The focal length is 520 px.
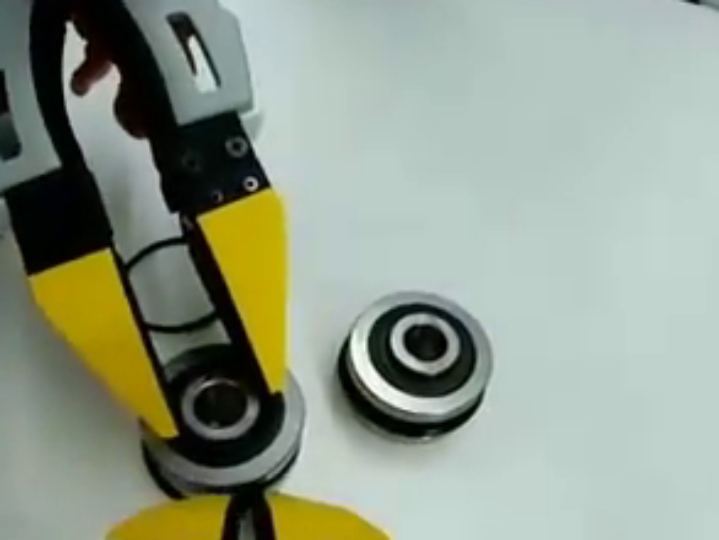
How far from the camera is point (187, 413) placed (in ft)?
0.397

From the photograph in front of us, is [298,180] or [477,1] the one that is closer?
[298,180]

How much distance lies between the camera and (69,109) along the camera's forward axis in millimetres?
243

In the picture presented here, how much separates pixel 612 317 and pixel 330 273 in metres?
0.109

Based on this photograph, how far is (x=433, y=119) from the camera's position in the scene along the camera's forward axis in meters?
0.259

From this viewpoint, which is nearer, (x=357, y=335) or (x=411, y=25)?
(x=357, y=335)

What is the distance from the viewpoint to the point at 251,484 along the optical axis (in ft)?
0.389

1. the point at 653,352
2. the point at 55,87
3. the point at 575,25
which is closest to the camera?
the point at 55,87

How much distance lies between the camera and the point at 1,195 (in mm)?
100

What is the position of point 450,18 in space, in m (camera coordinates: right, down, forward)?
(0.079, -0.193, 0.373)

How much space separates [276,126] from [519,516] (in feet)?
0.643

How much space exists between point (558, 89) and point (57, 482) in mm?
330

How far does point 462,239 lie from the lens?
201mm

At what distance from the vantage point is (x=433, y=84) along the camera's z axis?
28.7 centimetres

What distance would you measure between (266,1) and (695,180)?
1.092ft

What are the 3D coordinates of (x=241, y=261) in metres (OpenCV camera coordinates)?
(-0.028, -0.002, 0.121)

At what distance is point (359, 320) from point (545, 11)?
0.419 m

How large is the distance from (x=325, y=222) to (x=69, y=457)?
4.87 inches

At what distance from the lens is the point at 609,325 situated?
179 millimetres

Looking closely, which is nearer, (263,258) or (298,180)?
(263,258)

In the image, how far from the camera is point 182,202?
4.64 inches

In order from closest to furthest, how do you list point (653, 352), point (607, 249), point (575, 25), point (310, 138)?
point (653, 352) < point (607, 249) < point (310, 138) < point (575, 25)

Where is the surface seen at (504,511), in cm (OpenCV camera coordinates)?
(4.3, 6.7, 13.1)
